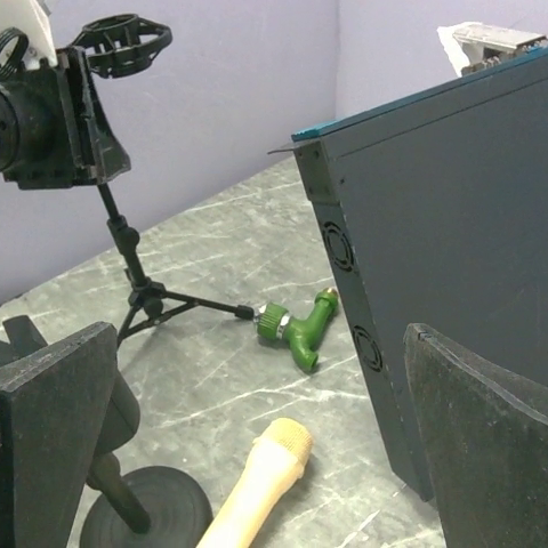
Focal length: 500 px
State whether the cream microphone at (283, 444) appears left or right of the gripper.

right

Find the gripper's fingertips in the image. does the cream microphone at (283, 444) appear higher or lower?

lower

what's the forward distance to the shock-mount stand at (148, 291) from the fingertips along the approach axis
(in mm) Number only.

254

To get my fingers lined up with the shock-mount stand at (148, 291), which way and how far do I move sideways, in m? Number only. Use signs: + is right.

-0.137

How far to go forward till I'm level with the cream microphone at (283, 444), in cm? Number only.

7.4

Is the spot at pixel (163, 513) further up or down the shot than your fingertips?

down

